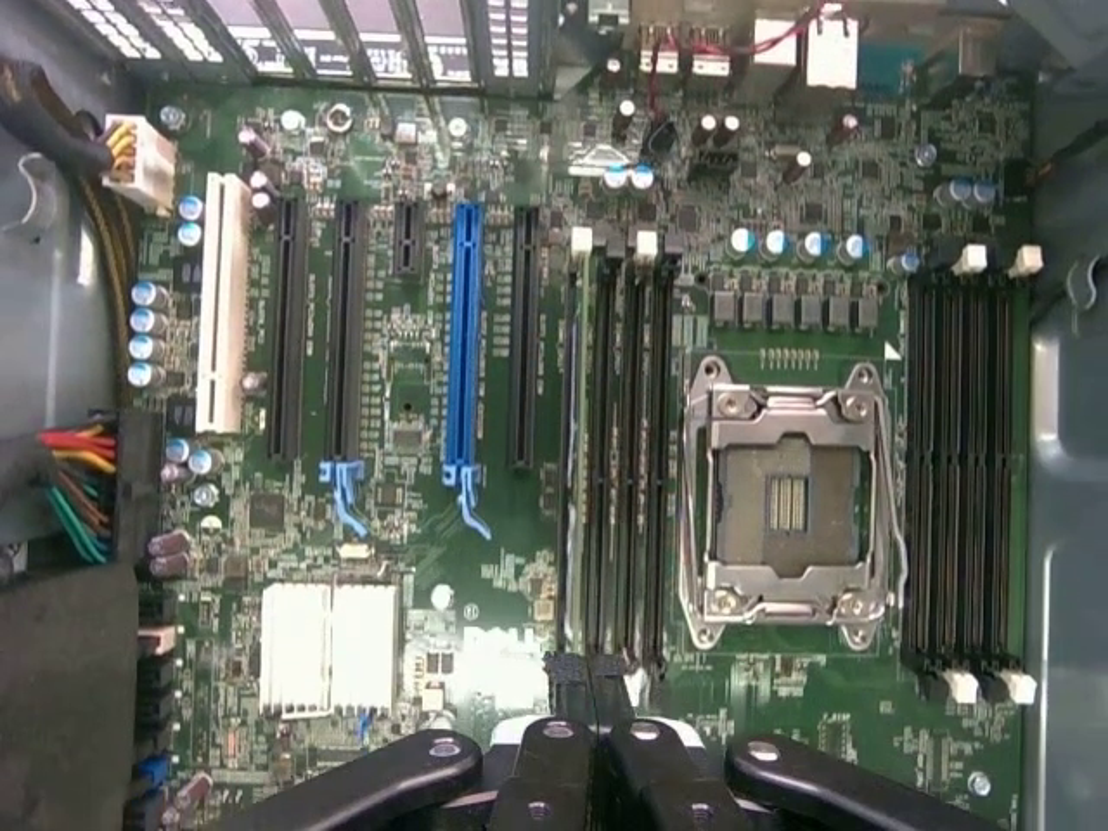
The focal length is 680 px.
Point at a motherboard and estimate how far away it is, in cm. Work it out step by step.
Location: (632, 367)
Opposite edges: (166, 431), (1025, 438)
Size in pixels = sqrt((1025 - 166)**2 + (438 - 431)**2) = 859 px
True size ~ 30.7 cm
Depth = focal length * true size / size in pixels = 680 * 30.7 / 859 = 24.3 cm
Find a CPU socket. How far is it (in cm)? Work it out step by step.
Location: (786, 518)
Opposite edges: (792, 623), (794, 387)
Size in pixels = sqrt((794 - 792)**2 + (623 - 387)**2) = 236 px
True size ~ 8.3 cm
Depth = focal length * true size / size in pixels = 680 * 8.3 / 236 = 23.9 cm
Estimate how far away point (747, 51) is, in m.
0.225
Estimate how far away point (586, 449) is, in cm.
24.0
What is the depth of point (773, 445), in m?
0.241
